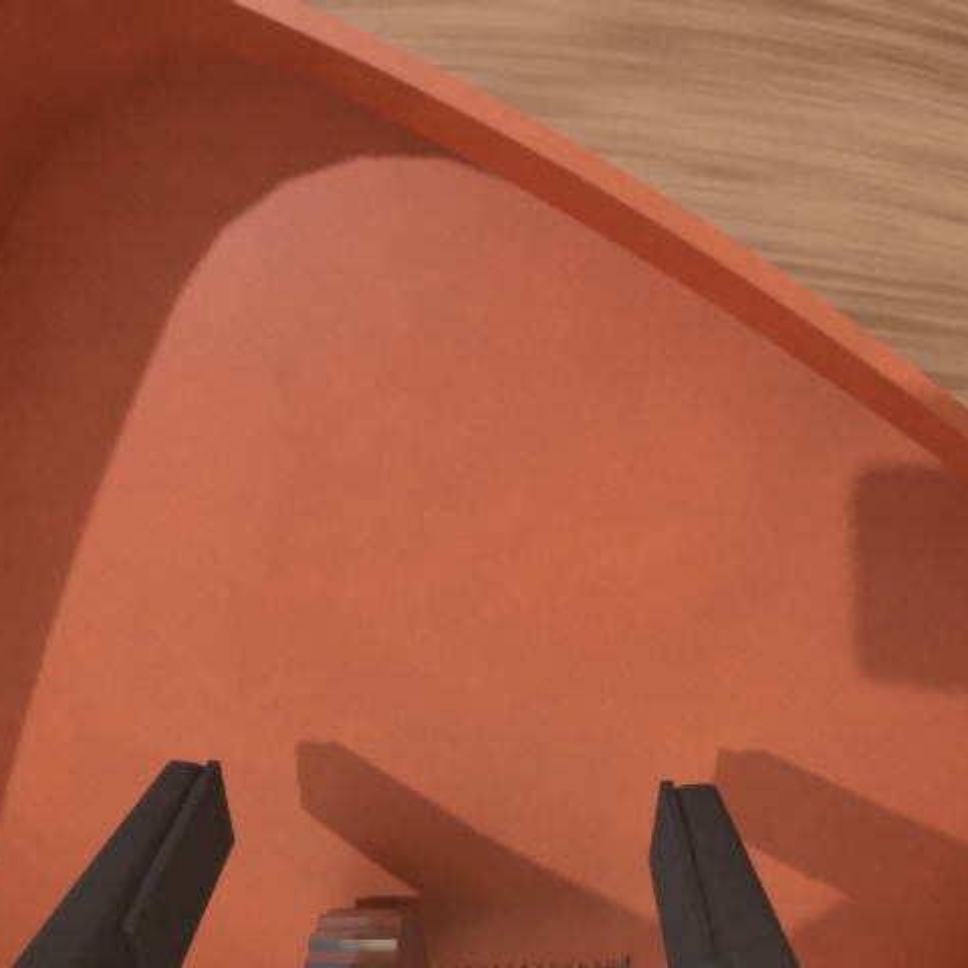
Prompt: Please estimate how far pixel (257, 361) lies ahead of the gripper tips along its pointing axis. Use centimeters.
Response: 2.2 centimeters

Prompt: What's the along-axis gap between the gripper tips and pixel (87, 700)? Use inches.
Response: 0.8 inches

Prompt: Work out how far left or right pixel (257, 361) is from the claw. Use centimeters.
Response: left: 2.7 centimeters

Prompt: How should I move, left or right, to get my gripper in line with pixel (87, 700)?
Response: left

